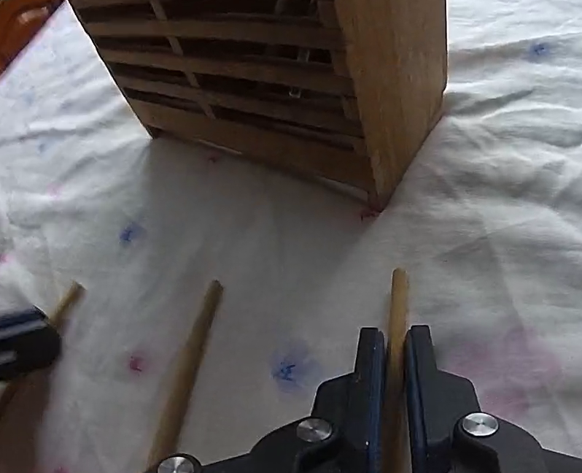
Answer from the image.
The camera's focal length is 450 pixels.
> depth from camera for the spot at pixel (x=239, y=362)
A. 0.22 metres B. 0.08 metres C. 0.13 metres D. 0.36 metres
C
> depth from camera for the spot at pixel (x=286, y=368)
A. 0.13 metres B. 0.20 metres
A
> depth from camera for the spot at pixel (x=279, y=120)
A. 0.14 metres B. 0.10 metres
A
> depth from camera for the spot at pixel (x=142, y=278)
A. 0.16 metres B. 0.92 metres C. 0.51 metres D. 0.29 metres
A
> depth from camera for the spot at pixel (x=52, y=32)
A. 0.85 metres B. 1.81 metres C. 0.40 metres D. 3.84 metres
C
> depth from camera for the spot at pixel (x=537, y=157)
A. 0.29 metres B. 0.14 metres
B
> What is the distance between the camera and the spot at pixel (x=386, y=312)?
A. 0.04 metres B. 0.13 metres C. 0.07 metres
B
